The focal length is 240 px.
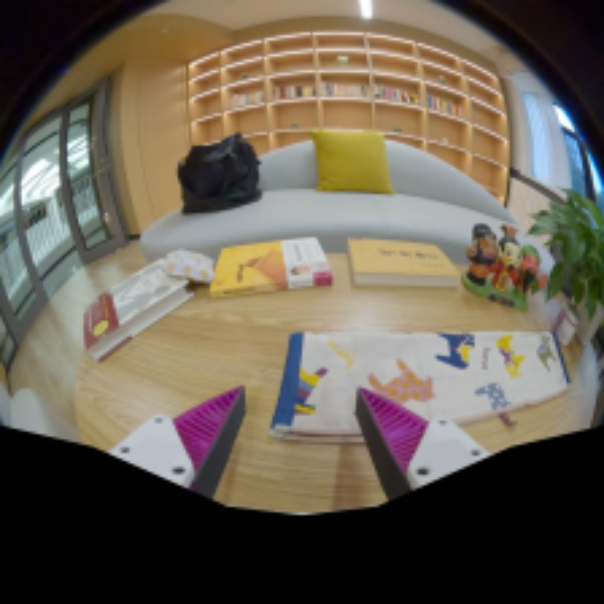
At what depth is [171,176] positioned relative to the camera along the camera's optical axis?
6.777 feet

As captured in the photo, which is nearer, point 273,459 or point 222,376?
point 273,459

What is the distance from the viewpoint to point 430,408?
201 mm

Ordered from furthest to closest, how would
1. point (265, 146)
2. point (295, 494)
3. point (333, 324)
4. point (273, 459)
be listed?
point (265, 146)
point (333, 324)
point (273, 459)
point (295, 494)

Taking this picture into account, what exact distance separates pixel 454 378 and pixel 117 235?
2.738 m

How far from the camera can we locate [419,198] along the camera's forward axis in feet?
3.568

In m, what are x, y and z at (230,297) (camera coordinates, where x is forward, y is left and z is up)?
(0.371, 0.116, 0.005)

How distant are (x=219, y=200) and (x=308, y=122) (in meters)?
2.002

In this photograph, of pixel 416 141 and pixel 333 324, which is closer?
pixel 333 324

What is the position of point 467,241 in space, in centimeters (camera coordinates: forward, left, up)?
(71.7, -63.4, 22.9)

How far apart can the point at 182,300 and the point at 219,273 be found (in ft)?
0.271

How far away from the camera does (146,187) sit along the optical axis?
70.87 inches

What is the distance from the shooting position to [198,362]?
27.0cm

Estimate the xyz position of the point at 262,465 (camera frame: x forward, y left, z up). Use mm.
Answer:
(174, 36, -150)

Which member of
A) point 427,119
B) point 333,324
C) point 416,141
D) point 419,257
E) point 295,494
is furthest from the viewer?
point 416,141

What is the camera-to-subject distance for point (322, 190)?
1.111 m

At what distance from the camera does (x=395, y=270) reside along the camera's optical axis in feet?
1.209

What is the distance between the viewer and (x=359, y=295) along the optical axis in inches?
14.29

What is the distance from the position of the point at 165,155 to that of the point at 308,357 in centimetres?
274.7

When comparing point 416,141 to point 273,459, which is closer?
point 273,459

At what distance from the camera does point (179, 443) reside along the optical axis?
2.98 inches

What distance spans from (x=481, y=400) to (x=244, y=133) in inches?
122.37

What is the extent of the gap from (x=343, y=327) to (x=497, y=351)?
237 mm
